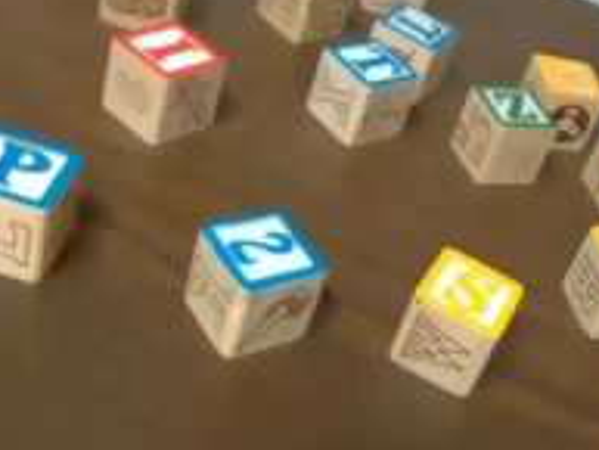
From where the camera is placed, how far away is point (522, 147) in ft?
1.34

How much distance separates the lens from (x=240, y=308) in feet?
0.99

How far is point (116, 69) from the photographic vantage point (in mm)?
381

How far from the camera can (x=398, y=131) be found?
1.413 feet

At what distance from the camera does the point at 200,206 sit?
1.205ft

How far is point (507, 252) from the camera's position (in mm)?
388

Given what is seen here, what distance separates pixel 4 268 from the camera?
0.32m

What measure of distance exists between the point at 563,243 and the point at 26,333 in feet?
0.69

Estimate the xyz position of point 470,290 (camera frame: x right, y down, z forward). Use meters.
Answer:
(0.055, 0.021, 0.318)

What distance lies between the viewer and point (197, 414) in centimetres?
29.9

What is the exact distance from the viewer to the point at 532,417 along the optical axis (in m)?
0.33

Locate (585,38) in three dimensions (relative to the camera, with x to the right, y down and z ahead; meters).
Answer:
(0.161, -0.105, 0.550)

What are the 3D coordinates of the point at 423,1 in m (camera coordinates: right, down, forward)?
(0.064, -0.111, 0.501)

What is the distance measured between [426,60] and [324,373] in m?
0.16

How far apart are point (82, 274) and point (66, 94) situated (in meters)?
0.09
